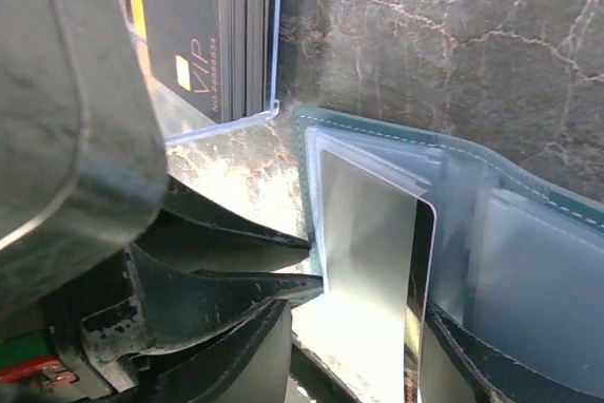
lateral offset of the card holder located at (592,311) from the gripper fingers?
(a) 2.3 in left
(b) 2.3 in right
b

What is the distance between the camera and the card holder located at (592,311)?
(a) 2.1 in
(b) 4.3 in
b

